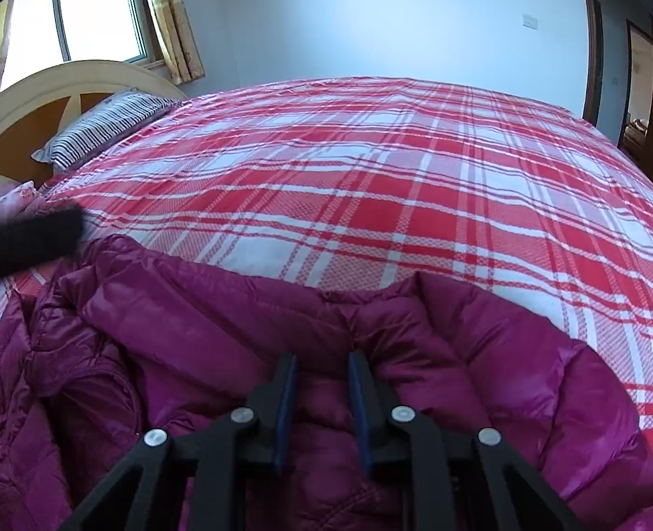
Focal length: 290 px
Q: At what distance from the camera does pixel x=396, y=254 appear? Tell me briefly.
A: Pixel x=396, y=254 appears at a camera distance of 16.4 cm.
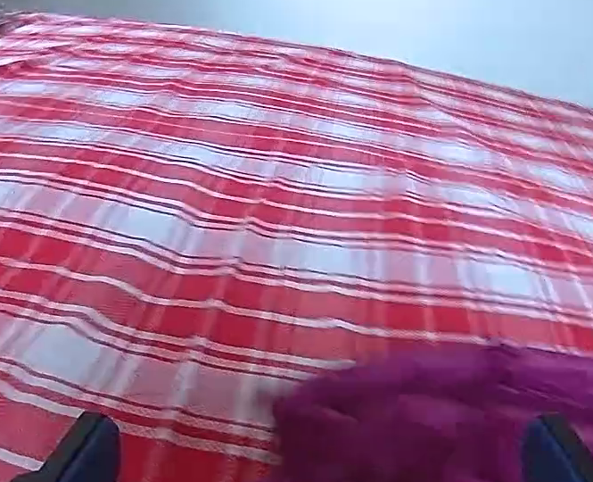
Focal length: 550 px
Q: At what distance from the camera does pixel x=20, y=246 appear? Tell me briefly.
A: Pixel x=20, y=246 appears at a camera distance of 39.9 cm.
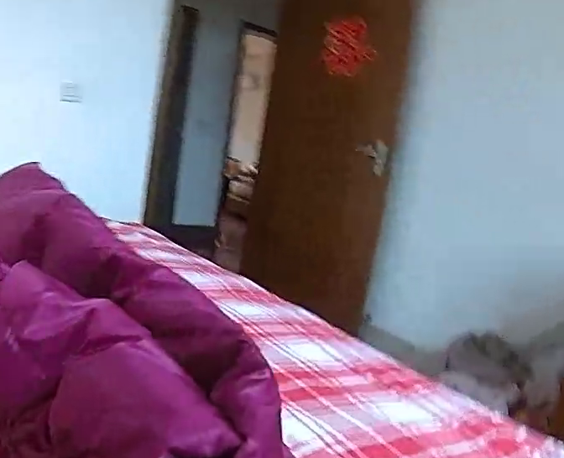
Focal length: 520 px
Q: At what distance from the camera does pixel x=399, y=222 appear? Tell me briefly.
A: Pixel x=399, y=222 appears at a camera distance of 242.9 cm.
